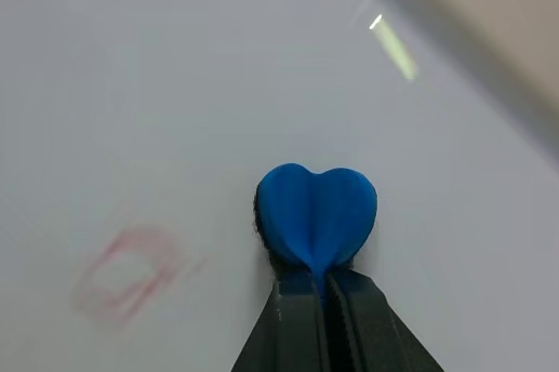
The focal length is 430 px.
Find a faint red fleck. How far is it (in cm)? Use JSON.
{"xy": [160, 251], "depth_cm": 11.7}
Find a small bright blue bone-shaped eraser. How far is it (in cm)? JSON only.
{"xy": [316, 215], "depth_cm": 10.0}
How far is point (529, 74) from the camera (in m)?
0.11
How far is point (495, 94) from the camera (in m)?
0.12
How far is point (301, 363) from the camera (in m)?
0.07
